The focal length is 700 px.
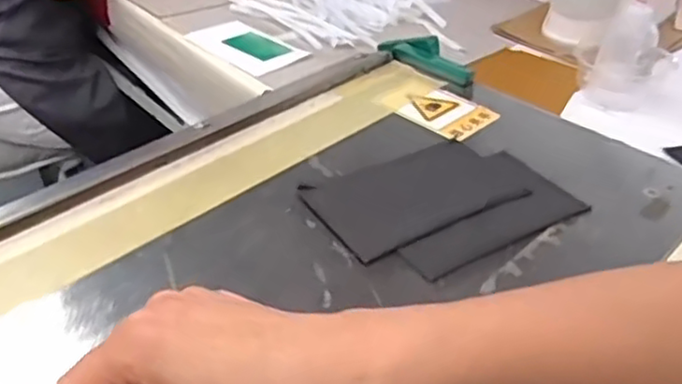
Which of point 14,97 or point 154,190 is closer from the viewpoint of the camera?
point 154,190

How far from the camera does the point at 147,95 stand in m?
1.136

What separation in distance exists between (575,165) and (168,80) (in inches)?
27.56

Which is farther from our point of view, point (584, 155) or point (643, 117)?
point (643, 117)

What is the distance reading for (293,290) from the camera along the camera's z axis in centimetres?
39.9

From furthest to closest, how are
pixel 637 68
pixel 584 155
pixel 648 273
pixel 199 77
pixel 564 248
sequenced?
1. pixel 199 77
2. pixel 637 68
3. pixel 584 155
4. pixel 564 248
5. pixel 648 273

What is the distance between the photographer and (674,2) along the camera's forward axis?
119.2 cm

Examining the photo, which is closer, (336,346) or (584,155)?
(336,346)

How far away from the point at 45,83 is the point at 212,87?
0.392 meters

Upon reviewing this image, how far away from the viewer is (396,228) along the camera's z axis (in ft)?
1.473

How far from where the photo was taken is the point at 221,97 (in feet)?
2.992

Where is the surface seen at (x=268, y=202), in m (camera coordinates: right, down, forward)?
(-0.048, 0.007, 0.454)

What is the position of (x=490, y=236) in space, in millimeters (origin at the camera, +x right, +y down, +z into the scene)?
(93, 28, 445)

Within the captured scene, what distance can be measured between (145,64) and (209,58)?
253 millimetres

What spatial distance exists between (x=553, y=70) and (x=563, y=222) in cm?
55.4

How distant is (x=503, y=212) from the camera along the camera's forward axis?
0.463 meters

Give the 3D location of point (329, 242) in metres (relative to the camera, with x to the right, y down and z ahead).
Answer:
(-0.007, 0.031, 0.427)

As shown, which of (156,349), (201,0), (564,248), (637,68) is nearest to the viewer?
(156,349)

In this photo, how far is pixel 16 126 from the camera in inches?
45.67

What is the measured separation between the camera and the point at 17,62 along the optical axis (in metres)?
1.083

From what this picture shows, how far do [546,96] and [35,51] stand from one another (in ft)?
2.627

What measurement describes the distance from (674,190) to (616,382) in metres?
0.231

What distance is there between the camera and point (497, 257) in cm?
43.0
